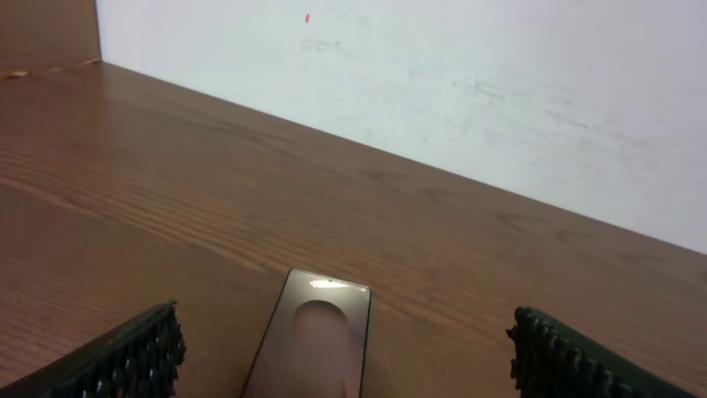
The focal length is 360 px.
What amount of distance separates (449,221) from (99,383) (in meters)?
0.446

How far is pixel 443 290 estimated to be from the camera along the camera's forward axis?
1.196 ft

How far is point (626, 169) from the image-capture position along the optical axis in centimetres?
58.0

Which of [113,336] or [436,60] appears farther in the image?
[436,60]

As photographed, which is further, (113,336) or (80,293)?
(80,293)

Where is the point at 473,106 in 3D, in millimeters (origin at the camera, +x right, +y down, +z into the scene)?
(185, -146, 564)

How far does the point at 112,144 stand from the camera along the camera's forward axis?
0.419 meters

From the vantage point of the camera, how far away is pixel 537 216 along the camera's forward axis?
57.3 centimetres

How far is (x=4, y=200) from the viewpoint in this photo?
0.309 metres

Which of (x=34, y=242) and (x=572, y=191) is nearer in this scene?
(x=34, y=242)

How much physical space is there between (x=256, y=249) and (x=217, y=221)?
2.11 inches

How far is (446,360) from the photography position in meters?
0.294

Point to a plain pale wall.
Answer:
(442,77)

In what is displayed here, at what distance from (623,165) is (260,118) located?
0.598 m

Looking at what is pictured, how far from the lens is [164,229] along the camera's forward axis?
0.331m

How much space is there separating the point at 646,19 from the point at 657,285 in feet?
1.188

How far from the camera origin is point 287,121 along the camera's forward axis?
61.4 cm

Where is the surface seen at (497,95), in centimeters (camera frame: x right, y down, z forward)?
(21.8, -16.0, 55.1)
